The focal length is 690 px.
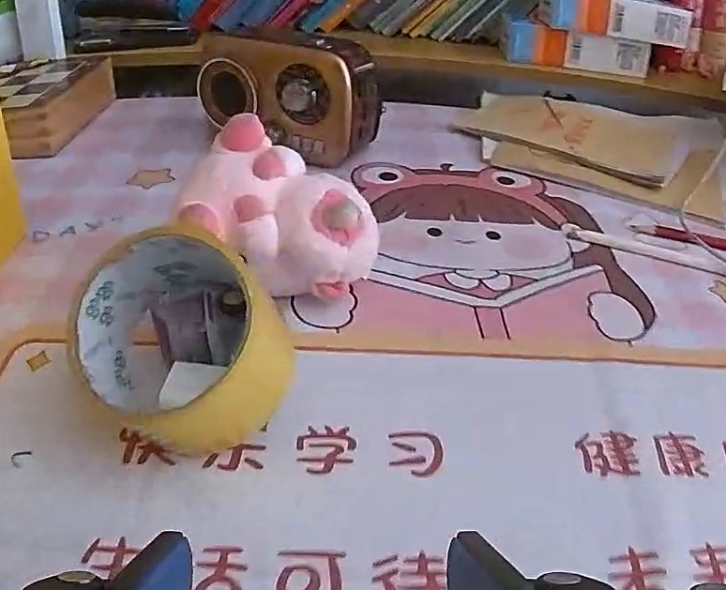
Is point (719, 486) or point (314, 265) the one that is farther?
point (314, 265)

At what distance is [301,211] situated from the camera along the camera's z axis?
33.8 cm

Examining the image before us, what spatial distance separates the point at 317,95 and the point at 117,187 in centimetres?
15.6

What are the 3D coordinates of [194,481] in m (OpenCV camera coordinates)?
(-0.067, 0.074, 0.268)

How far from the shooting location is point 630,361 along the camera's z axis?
1.127 ft

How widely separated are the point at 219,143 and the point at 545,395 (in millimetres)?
206

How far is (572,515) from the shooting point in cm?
26.2

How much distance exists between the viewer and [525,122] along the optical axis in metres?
0.583

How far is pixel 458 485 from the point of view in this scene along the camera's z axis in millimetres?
273

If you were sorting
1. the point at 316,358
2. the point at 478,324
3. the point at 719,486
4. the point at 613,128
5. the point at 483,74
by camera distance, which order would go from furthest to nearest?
the point at 483,74, the point at 613,128, the point at 478,324, the point at 316,358, the point at 719,486

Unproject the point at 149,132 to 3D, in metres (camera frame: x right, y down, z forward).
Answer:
(-0.178, -0.141, 0.566)

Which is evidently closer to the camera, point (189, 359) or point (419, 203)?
point (189, 359)

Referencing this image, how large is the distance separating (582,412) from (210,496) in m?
0.171

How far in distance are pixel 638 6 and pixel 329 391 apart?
0.518 meters

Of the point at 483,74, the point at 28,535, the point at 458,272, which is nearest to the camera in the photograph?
the point at 28,535

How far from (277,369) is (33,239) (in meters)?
0.249

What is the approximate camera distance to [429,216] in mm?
458

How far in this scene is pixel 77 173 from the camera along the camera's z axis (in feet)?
1.645

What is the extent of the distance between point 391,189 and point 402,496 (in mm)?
267

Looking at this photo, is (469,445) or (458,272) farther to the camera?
(458,272)

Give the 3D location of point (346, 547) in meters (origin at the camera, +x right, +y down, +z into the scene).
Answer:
(-0.005, 0.092, 0.246)

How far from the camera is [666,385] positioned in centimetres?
32.9

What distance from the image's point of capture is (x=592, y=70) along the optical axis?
645 millimetres
